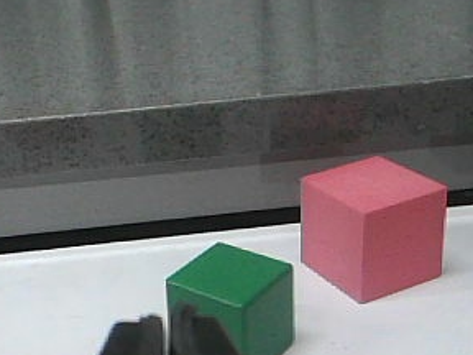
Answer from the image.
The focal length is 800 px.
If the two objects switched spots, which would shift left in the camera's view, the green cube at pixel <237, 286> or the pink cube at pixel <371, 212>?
the pink cube
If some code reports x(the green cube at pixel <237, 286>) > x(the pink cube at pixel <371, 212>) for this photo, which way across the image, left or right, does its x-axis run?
left
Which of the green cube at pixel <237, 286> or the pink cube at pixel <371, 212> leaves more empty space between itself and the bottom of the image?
the pink cube
